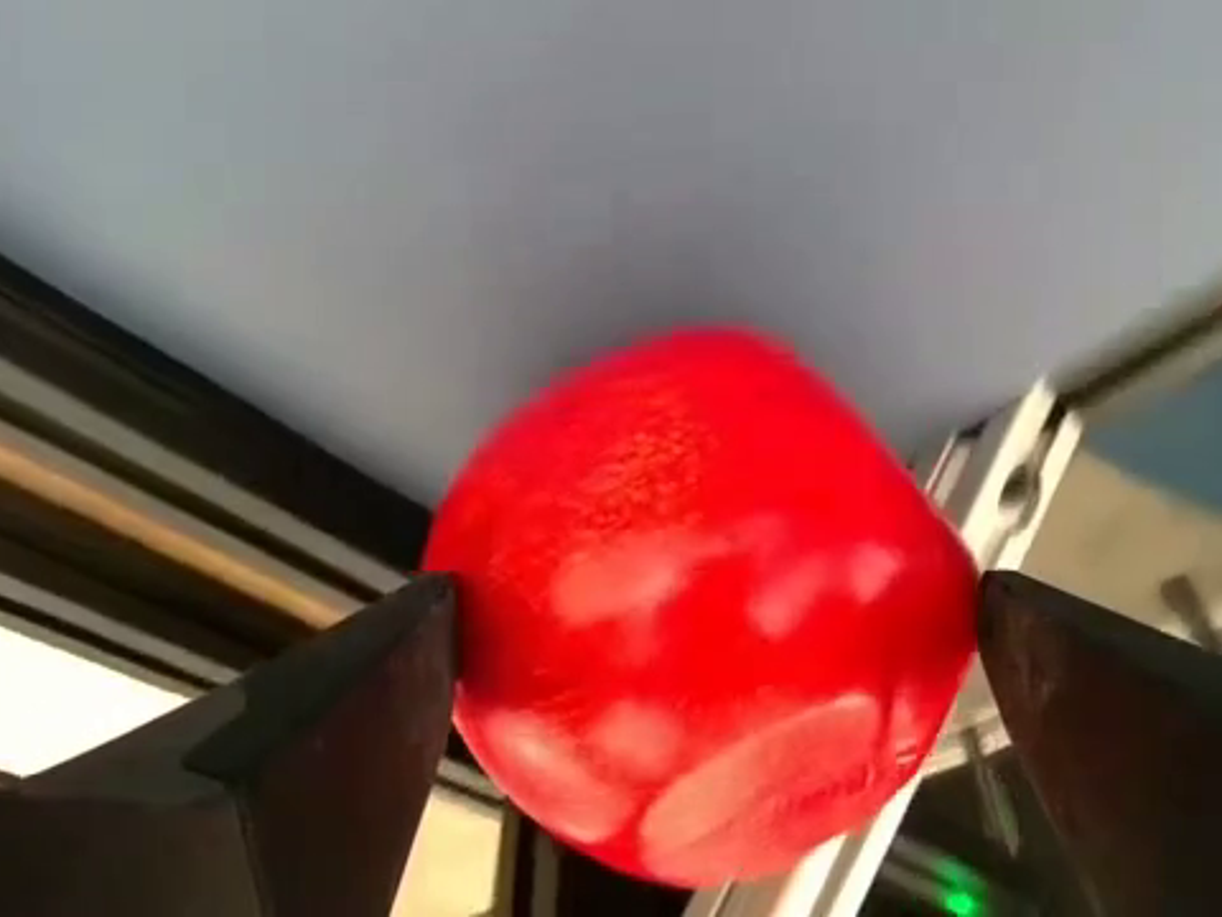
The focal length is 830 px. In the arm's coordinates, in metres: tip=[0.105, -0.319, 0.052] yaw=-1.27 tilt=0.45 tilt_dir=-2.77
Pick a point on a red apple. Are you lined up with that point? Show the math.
Red apple: pixel (693, 599)
Spot straight below the gripper: (713, 609)
Offset right in the image ≈ -0.004 m
Offset up in the image ≈ 0.015 m
Image right, in the arm's axes = (cos(yaw), sin(yaw)) = (cos(-1.27), sin(-1.27)) = (0.296, -0.955)
Image up, in the arm's axes = (-sin(yaw), cos(yaw)) = (0.955, 0.296)
Move = offset right · image right + offset up · image up = -0.004 · (0.296, -0.955) + 0.015 · (0.955, 0.296) = (0.013, 0.008) m
New position = tip + move = (0.105, -0.319) + (0.013, 0.008) = (0.118, -0.311) m
Length of the move = √(0.013² + 0.008²) = 0.015 m
Lined up (within 0.02 m)? 0.015 < 0.02, so yes
